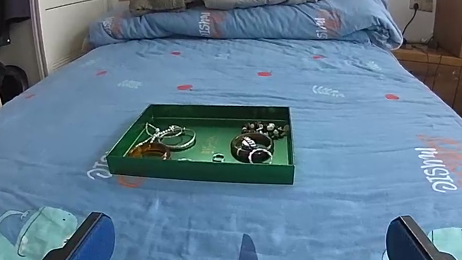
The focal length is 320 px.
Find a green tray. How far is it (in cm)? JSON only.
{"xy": [216, 124], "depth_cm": 64.8}
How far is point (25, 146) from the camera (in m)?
0.57
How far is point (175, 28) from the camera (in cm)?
146.8
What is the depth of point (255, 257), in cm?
34.6
